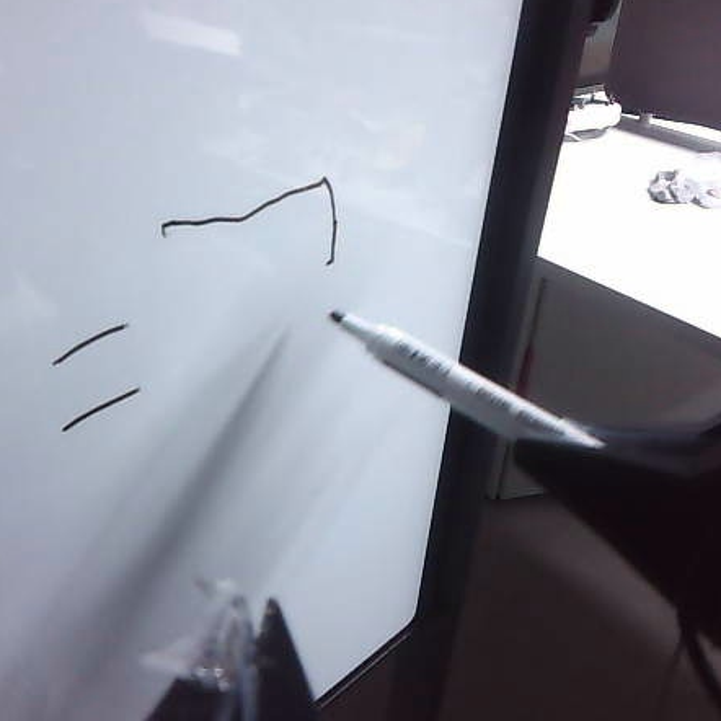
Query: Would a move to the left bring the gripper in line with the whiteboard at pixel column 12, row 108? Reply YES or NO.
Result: YES
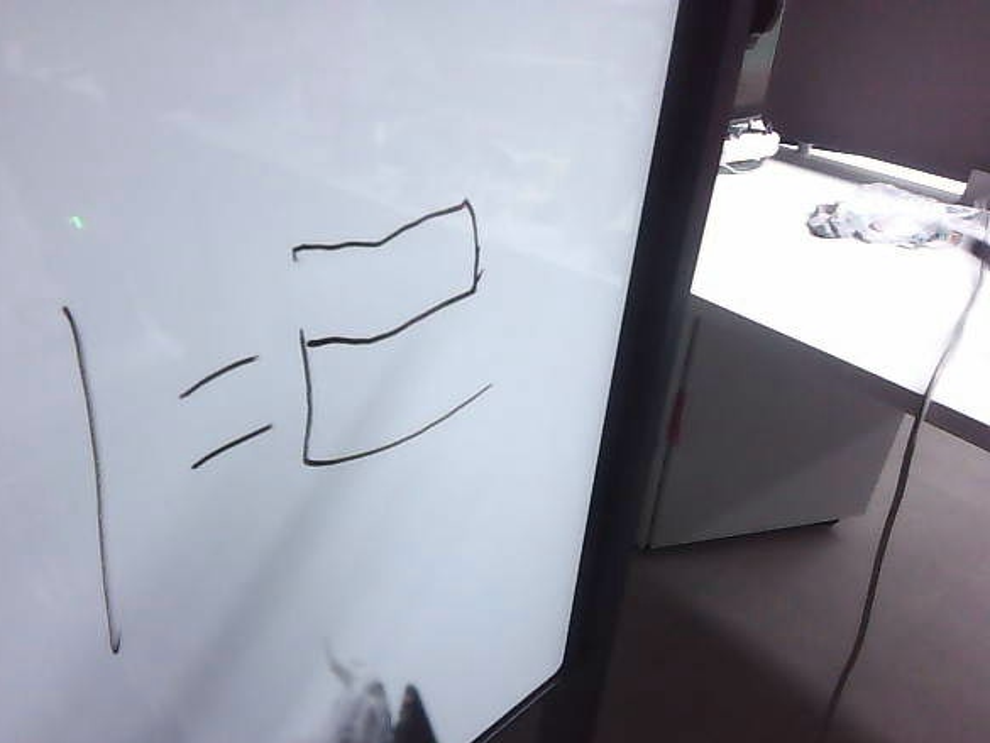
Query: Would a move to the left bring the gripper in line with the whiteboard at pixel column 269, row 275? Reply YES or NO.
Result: YES
